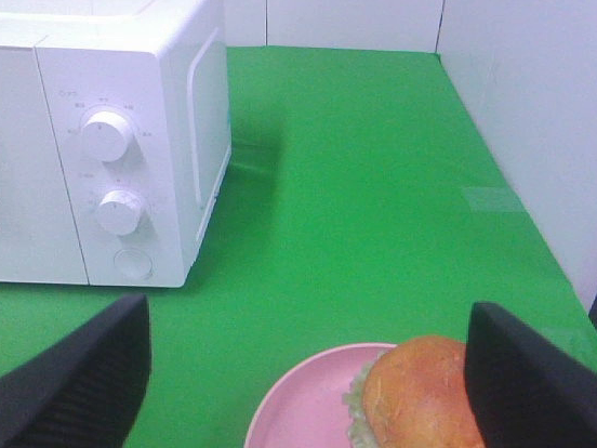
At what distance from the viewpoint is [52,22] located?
0.448 metres

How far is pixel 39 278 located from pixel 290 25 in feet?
2.664

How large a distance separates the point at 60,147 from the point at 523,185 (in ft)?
1.808

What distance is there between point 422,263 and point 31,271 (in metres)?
0.394

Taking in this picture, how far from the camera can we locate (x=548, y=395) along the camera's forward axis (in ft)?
0.291

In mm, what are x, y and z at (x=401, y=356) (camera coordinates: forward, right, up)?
(349, 66, -84)

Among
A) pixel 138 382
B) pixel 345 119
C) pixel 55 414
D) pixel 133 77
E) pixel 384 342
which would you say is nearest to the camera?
pixel 55 414

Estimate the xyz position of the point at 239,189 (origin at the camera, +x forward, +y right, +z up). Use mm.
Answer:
(705, -77, 45)

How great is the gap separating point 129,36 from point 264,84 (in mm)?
590

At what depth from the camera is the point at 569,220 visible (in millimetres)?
594

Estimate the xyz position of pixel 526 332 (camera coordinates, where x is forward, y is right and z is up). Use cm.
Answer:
(10.5, 4.4, -2.1)

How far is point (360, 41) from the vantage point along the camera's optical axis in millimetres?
1145

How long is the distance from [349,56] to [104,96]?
801 mm

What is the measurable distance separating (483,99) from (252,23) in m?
0.545

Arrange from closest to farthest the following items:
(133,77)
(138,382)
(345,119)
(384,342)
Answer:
(138,382) → (133,77) → (384,342) → (345,119)

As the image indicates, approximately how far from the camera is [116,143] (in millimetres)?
429

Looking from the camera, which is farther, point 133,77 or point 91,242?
point 91,242

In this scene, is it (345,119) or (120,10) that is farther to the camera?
(345,119)

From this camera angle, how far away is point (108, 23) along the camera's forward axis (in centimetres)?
45.1

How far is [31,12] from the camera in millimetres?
470

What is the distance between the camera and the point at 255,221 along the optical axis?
0.651 metres

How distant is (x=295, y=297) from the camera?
1.795 ft

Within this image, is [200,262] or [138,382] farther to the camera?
[200,262]
